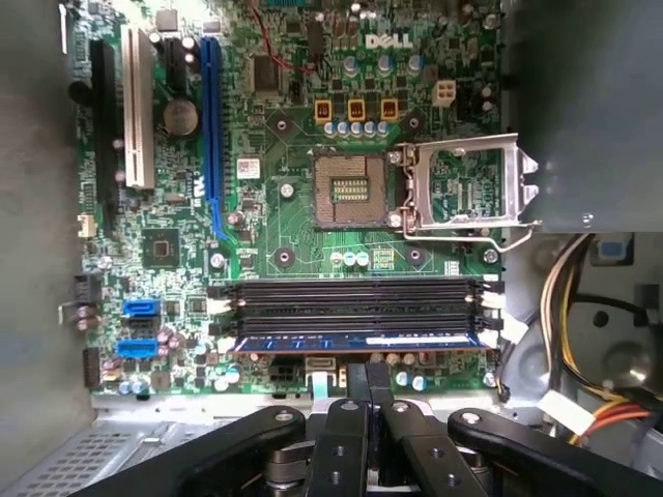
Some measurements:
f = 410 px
Measured from the camera, the spot at (223,362) is 9.4 in away.
Measured from the camera, the spot at (508,18) is 9.1 in away.
Measured from the camera, the spot at (631,432) is 7.8 in away.
Measured from the camera, the spot at (423,298) is 9.2 in away.
